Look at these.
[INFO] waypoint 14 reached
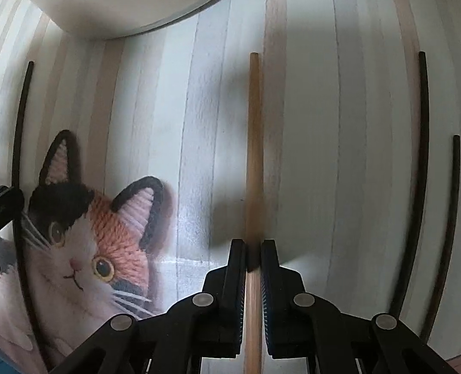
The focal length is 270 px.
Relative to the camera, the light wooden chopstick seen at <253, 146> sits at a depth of 5.0 inches.
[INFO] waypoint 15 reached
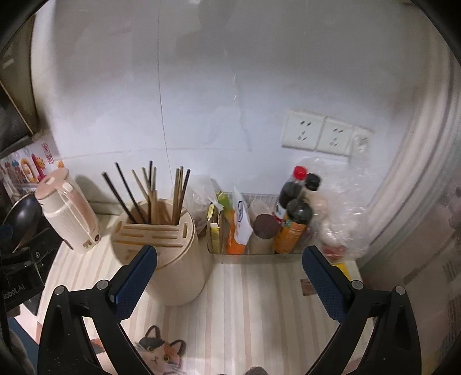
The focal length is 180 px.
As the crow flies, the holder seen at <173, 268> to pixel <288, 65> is 15.2 inches.
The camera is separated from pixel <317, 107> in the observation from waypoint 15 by 11.9 inches.
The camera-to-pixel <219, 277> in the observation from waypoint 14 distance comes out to 3.7 inches.
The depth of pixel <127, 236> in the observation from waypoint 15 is 9.1 inches.
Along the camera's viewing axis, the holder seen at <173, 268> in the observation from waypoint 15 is 8.5 inches out.
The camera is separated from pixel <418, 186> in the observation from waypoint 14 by 4.6 inches.
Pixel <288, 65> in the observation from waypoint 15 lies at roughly 9.9 inches from the camera.
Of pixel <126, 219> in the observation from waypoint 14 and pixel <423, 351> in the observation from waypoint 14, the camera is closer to pixel <423, 351> in the observation from waypoint 14.
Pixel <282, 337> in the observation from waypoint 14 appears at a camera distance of 2.5 inches.
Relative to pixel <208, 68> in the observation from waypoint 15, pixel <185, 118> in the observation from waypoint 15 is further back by 2.6 inches.
